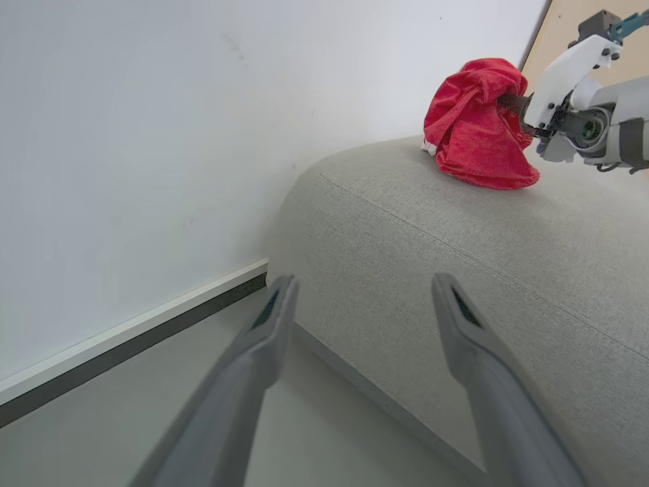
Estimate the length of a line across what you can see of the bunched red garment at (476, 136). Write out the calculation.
True span ~ 15.9 cm
Opposite edges: (468, 62), (483, 187)
Span in the image = sqrt((483 - 468)**2 + (187 - 62)**2) = 126 px
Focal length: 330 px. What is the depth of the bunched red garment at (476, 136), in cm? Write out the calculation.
Distance from the camera = focal length * true span / span in the image = 330 * 15.9 / 126 = 41.6 cm
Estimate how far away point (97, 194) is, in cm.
36.2
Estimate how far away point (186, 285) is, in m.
0.544
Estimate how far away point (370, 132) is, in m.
0.746
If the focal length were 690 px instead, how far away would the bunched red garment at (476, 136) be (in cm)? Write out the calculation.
Distance from the camera = focal length * true span / span in the image = 690 * 15.9 / 126 = 87.1 cm
